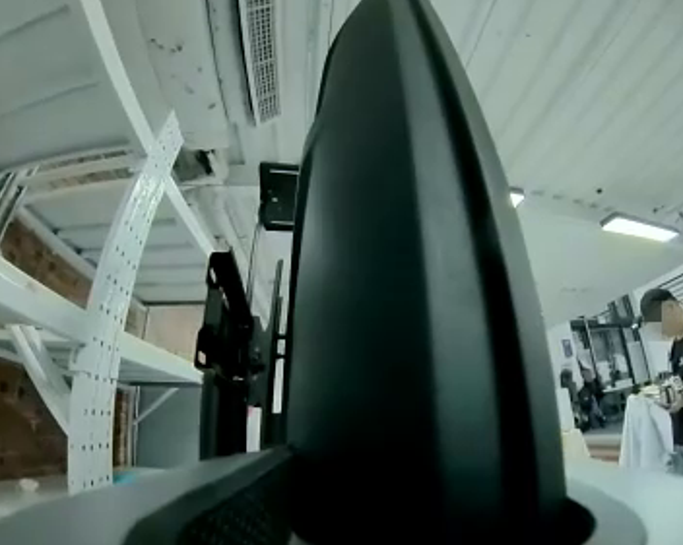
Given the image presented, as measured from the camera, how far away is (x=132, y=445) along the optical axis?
122.1cm

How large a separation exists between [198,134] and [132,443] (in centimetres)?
161.2

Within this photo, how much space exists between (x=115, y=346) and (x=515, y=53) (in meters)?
2.052

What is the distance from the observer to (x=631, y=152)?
1.616 meters

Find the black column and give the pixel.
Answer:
(414, 384)

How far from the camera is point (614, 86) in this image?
1240mm

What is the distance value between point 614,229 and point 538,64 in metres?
1.634

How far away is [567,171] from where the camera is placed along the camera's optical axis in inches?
75.39

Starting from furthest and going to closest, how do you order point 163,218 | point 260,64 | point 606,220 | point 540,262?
point 540,262, point 606,220, point 260,64, point 163,218

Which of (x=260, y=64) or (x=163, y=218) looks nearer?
(x=163, y=218)

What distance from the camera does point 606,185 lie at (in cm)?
195.9

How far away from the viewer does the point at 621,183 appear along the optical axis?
189.7 centimetres

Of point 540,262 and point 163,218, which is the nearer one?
point 163,218

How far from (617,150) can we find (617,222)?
1.957 ft

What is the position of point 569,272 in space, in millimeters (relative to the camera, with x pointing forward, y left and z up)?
(3306, -3104, 61)

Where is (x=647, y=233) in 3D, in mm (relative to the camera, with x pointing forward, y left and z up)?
(1872, -2800, 447)

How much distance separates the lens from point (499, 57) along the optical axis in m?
1.285

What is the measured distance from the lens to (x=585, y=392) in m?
3.618
